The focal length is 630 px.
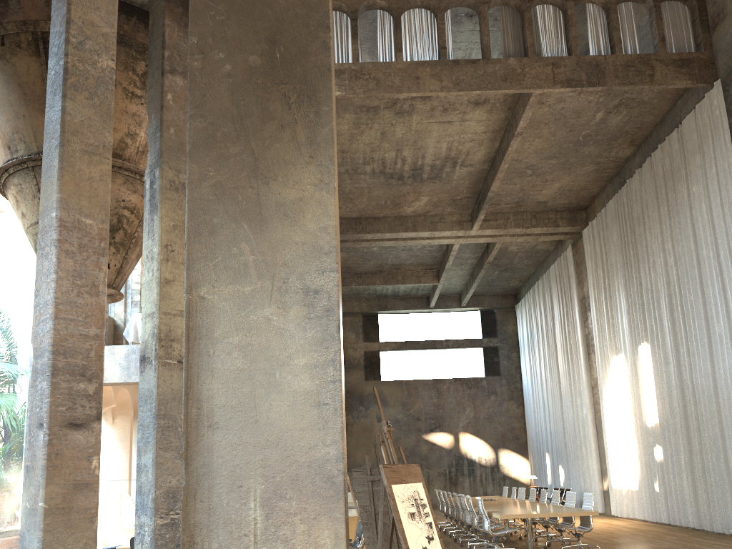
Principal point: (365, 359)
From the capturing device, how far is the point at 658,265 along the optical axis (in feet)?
48.3

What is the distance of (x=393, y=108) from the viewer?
1379cm

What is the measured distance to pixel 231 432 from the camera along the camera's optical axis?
4266mm

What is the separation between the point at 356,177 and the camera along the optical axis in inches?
666

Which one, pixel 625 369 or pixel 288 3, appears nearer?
pixel 288 3

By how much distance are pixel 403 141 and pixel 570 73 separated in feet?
13.8

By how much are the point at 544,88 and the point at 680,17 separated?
11.7ft

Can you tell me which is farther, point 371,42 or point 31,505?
point 371,42

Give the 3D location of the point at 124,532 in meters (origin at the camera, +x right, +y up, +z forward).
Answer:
(-4.14, -2.96, 10.75)

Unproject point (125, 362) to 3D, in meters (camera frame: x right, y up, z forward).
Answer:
(-4.48, -0.05, 11.70)

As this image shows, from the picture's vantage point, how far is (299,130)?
4675 millimetres

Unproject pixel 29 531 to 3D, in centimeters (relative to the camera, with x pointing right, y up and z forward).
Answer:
(-187, -96, 349)

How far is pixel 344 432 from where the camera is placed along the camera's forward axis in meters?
4.57

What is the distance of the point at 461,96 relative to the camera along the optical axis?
529 inches

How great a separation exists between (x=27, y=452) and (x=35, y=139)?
435 centimetres

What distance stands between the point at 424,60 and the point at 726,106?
5904 mm

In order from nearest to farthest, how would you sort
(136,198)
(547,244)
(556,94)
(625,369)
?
(136,198) → (556,94) → (625,369) → (547,244)

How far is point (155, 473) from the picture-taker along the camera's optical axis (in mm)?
5289

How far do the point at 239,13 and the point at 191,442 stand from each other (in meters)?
3.29

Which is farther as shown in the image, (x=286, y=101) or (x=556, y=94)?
(x=556, y=94)

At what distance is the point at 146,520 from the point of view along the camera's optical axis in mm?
5262

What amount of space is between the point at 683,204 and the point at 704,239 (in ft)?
3.84

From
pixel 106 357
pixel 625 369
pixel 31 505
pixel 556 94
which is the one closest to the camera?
pixel 31 505
